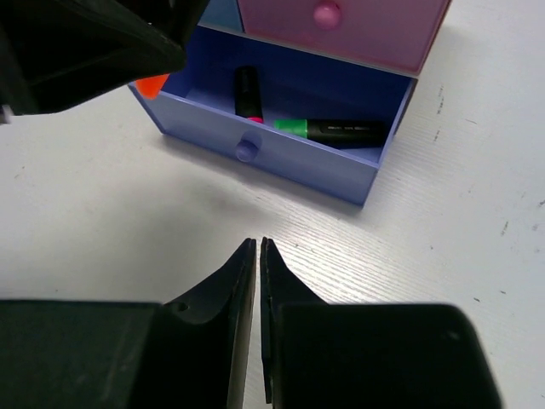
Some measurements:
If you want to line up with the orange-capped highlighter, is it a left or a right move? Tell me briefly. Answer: Left.
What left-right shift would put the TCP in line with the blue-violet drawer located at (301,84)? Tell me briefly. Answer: Looks like 3.6 cm right.
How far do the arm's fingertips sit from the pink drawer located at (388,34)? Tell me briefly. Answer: Distance is 18.4 cm.
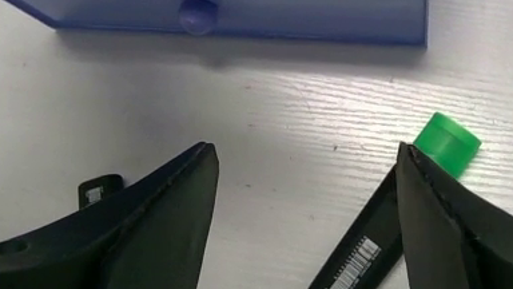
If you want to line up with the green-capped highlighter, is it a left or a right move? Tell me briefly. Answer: Right.
